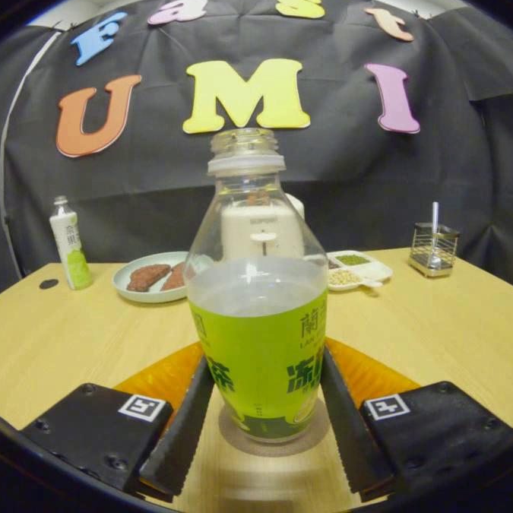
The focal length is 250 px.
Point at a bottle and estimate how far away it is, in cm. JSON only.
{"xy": [253, 274], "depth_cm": 8.2}
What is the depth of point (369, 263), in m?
0.465
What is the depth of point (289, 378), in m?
0.086
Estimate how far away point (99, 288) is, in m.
0.399
